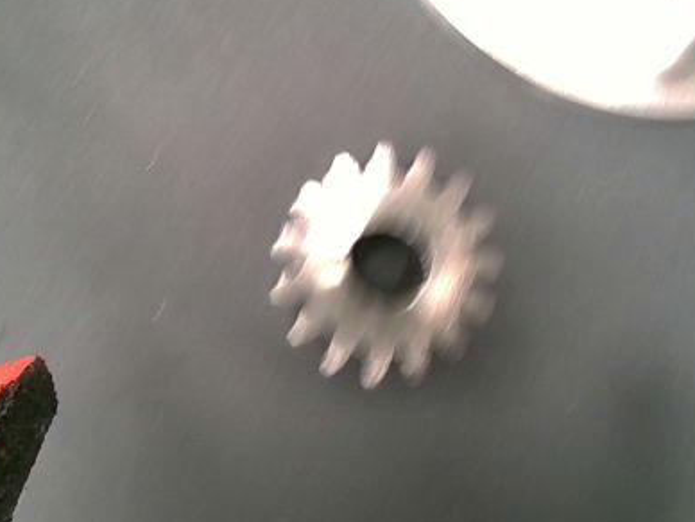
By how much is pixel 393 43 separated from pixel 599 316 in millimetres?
74

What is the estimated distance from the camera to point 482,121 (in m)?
0.150

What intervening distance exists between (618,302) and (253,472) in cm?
8.7

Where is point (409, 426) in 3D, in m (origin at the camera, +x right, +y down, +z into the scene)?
(0.013, 0.035, 0.150)

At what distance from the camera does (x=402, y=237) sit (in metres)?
0.143

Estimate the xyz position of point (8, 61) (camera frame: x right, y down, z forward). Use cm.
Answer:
(-7.1, -4.1, 14.1)

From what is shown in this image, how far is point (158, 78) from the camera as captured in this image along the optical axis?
0.143 metres

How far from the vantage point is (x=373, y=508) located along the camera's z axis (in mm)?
150

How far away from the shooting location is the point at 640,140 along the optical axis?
0.501ft

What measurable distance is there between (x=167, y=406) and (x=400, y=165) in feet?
0.230

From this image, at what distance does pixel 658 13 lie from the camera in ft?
0.475

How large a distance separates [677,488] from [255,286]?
103 millimetres

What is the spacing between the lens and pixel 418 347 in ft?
0.409

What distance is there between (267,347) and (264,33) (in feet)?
0.217

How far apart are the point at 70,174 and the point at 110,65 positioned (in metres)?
0.024

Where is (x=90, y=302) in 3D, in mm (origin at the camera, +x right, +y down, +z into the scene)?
(-53, 8, 144)

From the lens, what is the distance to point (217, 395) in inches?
5.76

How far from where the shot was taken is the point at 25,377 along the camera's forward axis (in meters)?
0.089
